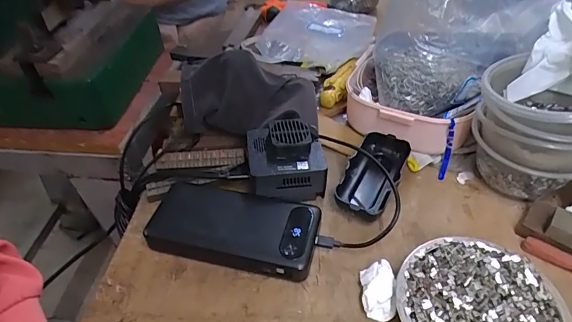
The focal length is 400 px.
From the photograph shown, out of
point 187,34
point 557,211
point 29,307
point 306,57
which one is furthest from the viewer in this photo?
point 187,34

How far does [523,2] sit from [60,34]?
673 mm

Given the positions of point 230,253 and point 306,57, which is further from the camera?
point 306,57

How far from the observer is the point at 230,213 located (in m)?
0.38

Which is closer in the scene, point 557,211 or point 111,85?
point 557,211

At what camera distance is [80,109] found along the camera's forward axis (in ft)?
1.89

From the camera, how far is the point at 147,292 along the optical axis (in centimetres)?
35.5

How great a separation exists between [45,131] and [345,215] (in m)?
0.46

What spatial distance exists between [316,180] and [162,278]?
6.68 inches

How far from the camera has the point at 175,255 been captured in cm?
37.7

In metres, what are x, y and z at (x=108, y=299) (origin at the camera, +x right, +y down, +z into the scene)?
(-0.154, 0.121, 0.351)

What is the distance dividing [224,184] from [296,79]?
164 mm

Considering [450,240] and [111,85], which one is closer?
[450,240]

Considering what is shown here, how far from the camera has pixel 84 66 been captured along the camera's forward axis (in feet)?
1.89

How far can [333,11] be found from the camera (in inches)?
28.02

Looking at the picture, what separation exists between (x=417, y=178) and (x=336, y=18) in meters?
0.37

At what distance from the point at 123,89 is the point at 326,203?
14.44 inches

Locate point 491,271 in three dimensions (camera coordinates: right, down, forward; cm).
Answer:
(16.3, 8.8, 32.0)

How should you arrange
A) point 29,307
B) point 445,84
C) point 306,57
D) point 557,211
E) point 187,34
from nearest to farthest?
point 29,307, point 557,211, point 445,84, point 306,57, point 187,34

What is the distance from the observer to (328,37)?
24.93 inches

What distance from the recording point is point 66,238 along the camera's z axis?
1394 millimetres

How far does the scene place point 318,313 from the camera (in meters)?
0.33

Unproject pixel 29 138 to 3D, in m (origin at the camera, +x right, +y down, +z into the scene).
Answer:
(-0.371, -0.032, 0.586)
